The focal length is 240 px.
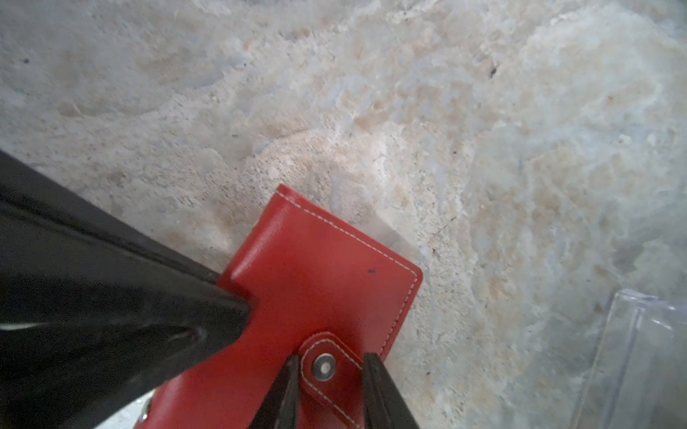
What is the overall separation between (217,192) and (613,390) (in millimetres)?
218

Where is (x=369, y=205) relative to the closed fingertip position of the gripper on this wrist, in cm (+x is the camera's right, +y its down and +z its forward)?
(1.9, -6.2, 2.3)

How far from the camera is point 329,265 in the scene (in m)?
0.092

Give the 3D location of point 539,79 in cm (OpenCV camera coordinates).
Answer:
(10.9, -7.5, 12.6)

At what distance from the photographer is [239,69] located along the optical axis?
11.5cm

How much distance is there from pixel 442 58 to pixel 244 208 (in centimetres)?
12.2

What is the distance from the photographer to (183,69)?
11.3 centimetres

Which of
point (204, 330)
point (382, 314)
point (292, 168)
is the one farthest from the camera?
point (292, 168)

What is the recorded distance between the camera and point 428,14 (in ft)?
0.403

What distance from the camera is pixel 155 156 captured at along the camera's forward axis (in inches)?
4.34

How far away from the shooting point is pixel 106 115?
10.9 centimetres

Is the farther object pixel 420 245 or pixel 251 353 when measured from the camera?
pixel 420 245

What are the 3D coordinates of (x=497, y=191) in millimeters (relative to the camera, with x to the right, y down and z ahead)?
(84, -19, 122)

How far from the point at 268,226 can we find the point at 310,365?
0.050 metres

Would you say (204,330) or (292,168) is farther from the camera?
(292,168)

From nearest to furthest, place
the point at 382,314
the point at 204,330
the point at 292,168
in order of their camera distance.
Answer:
1. the point at 204,330
2. the point at 382,314
3. the point at 292,168

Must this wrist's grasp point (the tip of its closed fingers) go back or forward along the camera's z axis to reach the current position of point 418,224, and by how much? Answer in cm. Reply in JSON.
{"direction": "forward", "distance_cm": 2.4}

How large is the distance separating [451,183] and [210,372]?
128 mm

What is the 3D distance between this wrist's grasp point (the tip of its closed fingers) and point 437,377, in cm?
5.8

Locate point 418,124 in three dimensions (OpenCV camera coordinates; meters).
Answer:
(0.044, -0.050, 0.120)

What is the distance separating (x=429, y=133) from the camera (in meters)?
0.121

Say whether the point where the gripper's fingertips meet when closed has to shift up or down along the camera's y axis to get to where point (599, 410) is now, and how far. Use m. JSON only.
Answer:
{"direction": "down", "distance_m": 0.033}

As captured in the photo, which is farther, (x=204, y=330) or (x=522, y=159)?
(x=522, y=159)

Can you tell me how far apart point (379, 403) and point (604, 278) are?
0.141 meters

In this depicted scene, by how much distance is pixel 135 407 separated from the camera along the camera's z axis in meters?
0.105

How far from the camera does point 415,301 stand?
0.382ft
